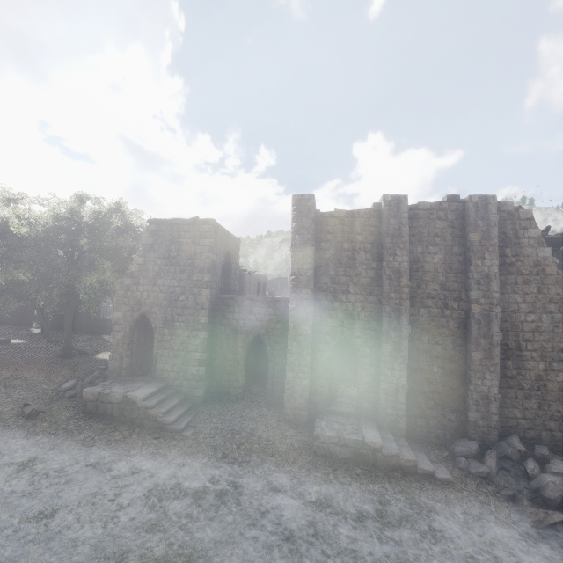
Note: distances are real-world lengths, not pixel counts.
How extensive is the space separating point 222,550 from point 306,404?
7400 mm

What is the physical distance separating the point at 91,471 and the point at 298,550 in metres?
8.43

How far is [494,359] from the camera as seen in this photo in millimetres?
13914

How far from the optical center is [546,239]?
61.0 feet

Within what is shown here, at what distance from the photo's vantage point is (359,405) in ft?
49.7

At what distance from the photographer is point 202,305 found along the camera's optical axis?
1652cm

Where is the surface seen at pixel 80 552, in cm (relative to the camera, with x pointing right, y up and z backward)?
(-592, -800, -830)

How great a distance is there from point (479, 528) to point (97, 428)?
16.6 m

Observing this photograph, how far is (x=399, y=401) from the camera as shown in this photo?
14.5 metres

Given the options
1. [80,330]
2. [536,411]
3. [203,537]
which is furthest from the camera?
[80,330]

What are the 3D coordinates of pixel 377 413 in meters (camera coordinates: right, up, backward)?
(5.10, -6.97, -14.91)

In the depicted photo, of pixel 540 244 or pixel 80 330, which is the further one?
pixel 80 330

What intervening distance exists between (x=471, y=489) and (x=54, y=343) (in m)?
30.9

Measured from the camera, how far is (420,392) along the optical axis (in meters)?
14.6

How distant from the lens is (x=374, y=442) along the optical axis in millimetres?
12672

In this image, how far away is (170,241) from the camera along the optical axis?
1706 cm

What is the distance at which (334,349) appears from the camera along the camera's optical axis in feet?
51.0

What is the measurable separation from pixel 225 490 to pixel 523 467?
1306 centimetres

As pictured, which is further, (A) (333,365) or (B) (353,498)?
(A) (333,365)

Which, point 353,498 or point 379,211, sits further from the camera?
point 379,211

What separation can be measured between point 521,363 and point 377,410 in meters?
7.44

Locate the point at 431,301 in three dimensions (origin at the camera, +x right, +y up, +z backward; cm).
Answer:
(794, -105, -1491)

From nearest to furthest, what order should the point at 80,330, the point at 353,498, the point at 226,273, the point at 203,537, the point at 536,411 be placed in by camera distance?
the point at 203,537
the point at 353,498
the point at 536,411
the point at 226,273
the point at 80,330
